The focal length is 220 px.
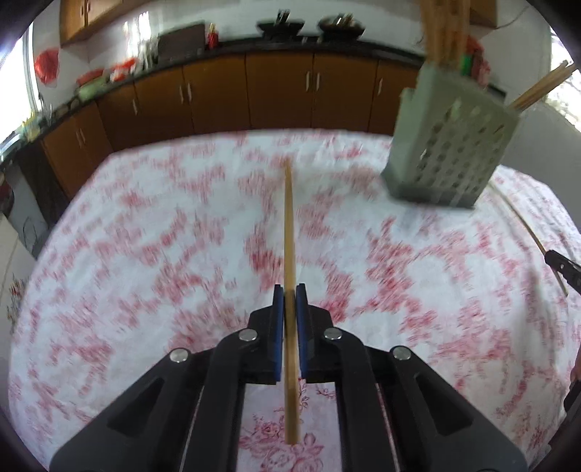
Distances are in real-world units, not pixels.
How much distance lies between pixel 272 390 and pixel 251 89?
137.3 centimetres

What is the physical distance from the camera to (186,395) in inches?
2.05

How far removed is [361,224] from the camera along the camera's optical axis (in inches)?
7.53

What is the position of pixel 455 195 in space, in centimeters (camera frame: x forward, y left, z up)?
(19.9, -18.8, 4.7)

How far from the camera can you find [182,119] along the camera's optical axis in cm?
117.7

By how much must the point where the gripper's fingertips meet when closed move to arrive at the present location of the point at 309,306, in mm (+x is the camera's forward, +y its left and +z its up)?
(-30, -10, 2)

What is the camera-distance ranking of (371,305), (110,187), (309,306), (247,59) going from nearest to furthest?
(309,306), (371,305), (110,187), (247,59)

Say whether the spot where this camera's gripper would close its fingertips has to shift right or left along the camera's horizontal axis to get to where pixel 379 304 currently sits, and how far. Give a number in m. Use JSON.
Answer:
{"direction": "right", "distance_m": 0.063}

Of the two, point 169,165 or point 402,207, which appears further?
point 169,165

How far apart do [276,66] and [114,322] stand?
132.8 cm

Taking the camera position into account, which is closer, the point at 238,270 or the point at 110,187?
the point at 238,270

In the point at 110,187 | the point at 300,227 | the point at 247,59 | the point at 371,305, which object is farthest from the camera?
the point at 247,59

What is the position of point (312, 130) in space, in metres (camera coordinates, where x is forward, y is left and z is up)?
(1.294, -0.144, 0.673)

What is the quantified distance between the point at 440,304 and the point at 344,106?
4.421 feet

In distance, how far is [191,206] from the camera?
207 millimetres

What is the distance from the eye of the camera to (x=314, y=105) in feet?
3.816

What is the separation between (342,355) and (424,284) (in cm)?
12.1

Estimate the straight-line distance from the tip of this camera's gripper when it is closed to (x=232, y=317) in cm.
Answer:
4.2

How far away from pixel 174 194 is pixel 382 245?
0.215 meters

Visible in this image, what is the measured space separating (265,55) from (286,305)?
1.317 m

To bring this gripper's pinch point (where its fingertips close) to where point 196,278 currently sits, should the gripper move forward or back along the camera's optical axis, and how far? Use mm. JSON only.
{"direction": "forward", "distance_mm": 25}

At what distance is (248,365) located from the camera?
6.8cm

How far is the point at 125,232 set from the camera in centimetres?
18.4

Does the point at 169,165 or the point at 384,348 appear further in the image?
the point at 169,165

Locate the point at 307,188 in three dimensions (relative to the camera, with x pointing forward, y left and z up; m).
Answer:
(0.223, -0.018, 0.049)

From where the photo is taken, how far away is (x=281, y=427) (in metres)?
0.091

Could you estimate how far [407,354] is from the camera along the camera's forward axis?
0.063 m
